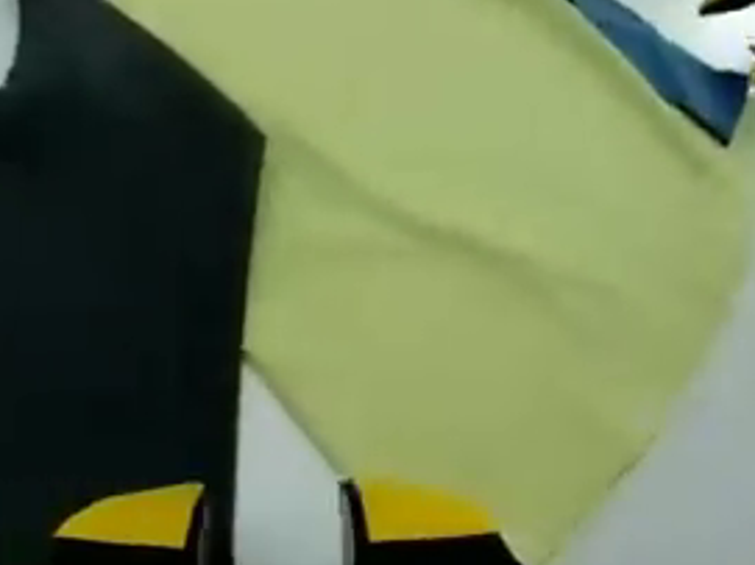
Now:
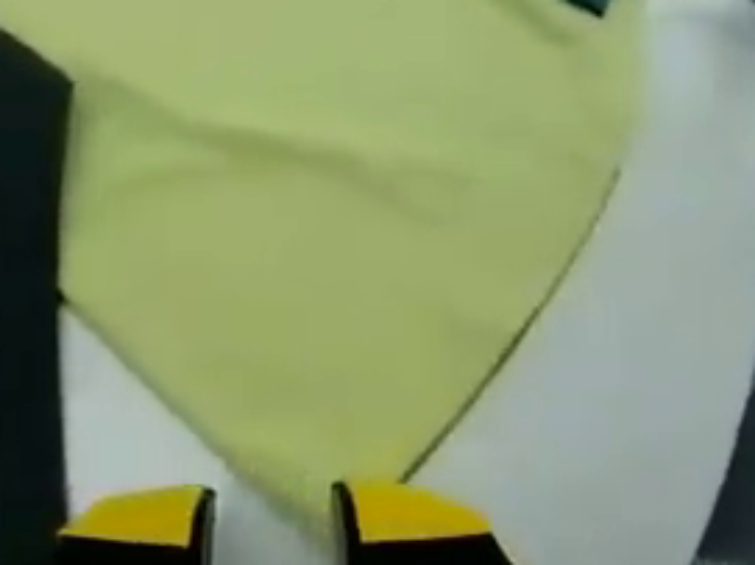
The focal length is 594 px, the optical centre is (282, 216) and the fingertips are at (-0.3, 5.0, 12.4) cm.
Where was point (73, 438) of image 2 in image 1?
[240, 493]
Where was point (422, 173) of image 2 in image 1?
[579, 284]
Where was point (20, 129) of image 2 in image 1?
[203, 168]
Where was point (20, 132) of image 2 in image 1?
[202, 171]
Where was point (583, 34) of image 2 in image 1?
[713, 163]
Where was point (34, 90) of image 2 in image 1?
[221, 131]
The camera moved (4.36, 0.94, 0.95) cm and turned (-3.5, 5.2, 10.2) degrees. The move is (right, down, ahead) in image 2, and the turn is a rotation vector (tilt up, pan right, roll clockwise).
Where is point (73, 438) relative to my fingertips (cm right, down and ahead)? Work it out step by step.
Same point in image 1: (240, 493)
Lens distortion: too large to triangulate
Estimated depth ≈ 14.3 cm
Right of the camera ≈ -5.5 cm
Down from the camera ≈ 5.9 cm
From the fingertips = (right, down, depth) - fingertips = (-5.5, 5.9, 14.3) - (-0.3, 5.0, 12.4) = (-5.2, 0.9, 1.9) cm
Would closing now pinch that exact spot? no
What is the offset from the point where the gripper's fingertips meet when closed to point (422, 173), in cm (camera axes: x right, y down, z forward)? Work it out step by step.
Same point in image 1: (579, 284)
Lens distortion: too large to triangulate
Estimated depth ≈ 20.1 cm
Right of the camera = (x - centre x) * depth / focal length = (422 - 282) * 20.1 / 594 = 4.7 cm
Down from the camera = (y - centre y) * depth / focal length = (173 - 216) * 20.1 / 594 = -1.5 cm
From the fingertips = (right, down, depth) - fingertips = (4.7, -1.5, 20.1) - (-0.3, 5.0, 12.4) = (5.0, -6.5, 7.7) cm
Would closing now pinch that exact spot? no
